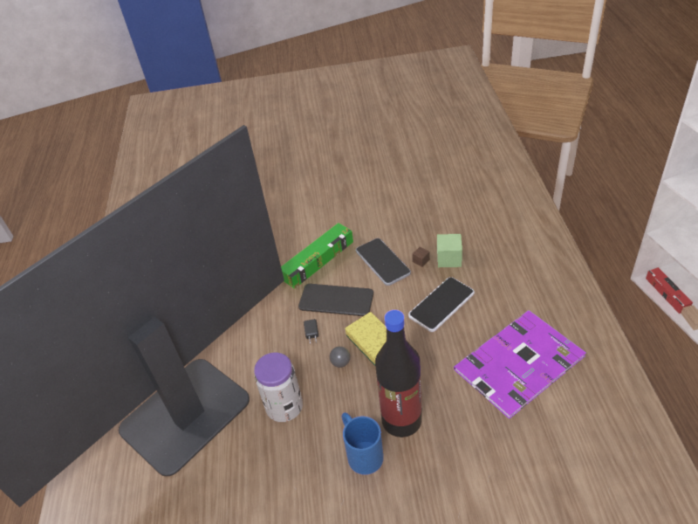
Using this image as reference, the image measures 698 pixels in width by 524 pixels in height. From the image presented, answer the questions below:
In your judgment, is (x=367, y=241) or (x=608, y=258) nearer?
(x=367, y=241)

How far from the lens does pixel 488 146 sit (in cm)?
179.8

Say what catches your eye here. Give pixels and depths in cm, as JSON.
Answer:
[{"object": "cube", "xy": [420, 257], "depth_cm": 148.7}, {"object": "book", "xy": [519, 363], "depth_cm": 128.4}, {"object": "monitor", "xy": [135, 323], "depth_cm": 107.5}, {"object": "phone", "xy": [336, 299], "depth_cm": 144.9}]

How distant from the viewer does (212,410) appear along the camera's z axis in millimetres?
1277

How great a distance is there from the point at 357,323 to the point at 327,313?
90mm

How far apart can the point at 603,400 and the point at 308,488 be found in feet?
1.861

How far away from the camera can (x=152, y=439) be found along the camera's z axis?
4.086ft

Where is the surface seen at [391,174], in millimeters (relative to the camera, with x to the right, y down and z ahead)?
(113, -234, 1753)

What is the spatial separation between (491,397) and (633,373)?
281 millimetres

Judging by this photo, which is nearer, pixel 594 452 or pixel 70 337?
pixel 70 337

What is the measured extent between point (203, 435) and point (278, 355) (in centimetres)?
21.7

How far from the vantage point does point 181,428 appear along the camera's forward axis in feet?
4.099

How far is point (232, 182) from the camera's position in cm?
110.8

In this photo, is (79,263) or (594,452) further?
(594,452)

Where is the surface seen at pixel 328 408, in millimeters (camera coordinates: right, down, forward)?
(-40, 282, 1268)

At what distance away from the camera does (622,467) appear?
1.130m

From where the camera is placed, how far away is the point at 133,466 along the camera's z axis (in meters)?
1.221

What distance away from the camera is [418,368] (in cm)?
109.0
